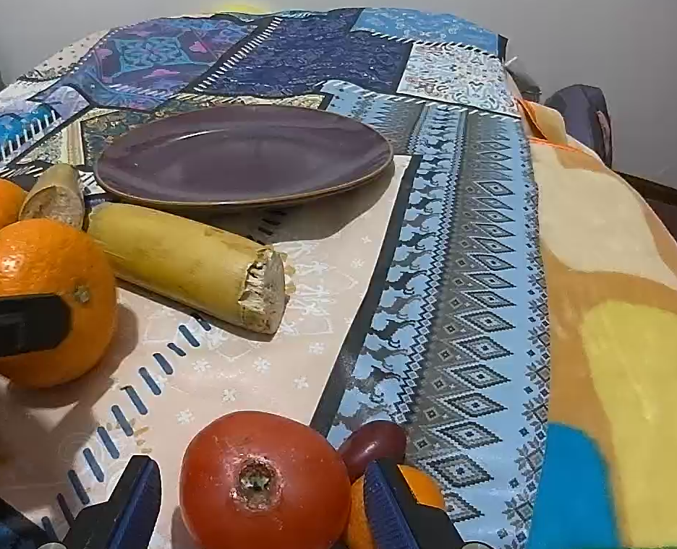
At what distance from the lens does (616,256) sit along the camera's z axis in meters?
0.241

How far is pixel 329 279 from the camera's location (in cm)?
21.2

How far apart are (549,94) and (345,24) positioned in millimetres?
1082

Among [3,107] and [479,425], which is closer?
[479,425]

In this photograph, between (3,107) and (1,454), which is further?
(3,107)

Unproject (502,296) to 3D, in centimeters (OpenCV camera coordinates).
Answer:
(7.9, 0.8, 20.6)

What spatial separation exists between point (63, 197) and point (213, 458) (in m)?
0.154

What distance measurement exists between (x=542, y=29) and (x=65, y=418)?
154.2 cm

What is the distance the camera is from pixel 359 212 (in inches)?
9.90

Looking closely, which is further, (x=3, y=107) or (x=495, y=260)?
(x=3, y=107)

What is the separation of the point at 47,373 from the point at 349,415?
115 millimetres

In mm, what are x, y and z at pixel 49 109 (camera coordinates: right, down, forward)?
(-272, -181, 357)

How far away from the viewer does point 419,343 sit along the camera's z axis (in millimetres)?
185

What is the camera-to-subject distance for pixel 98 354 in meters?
0.154

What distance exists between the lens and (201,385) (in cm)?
15.9

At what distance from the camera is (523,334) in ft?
0.621

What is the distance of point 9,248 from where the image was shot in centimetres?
13.3

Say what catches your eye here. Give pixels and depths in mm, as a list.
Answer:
- tomato (265,492): 96 mm
